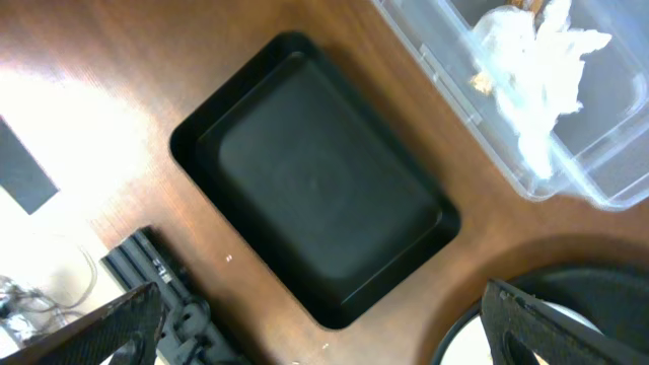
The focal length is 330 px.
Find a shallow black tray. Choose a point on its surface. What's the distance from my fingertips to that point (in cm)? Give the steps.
Where the fingertips would meet: at (322, 300), depth ≈ 9.5 cm
Shallow black tray: at (289, 152), depth ≈ 37.0 cm
Ahead = object depth − fingertip depth = 37.0 − 9.5 = 27.5 cm
Right of the fingertips ≈ -4.0 cm
Down from the fingertips ≈ -6.9 cm
Distance = √(ahead² + right² + down²) = √(27.5² + (-4.0)² + (-6.9)²) = 28.6 cm
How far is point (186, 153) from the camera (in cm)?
36.3
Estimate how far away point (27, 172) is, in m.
1.146
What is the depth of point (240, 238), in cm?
34.7
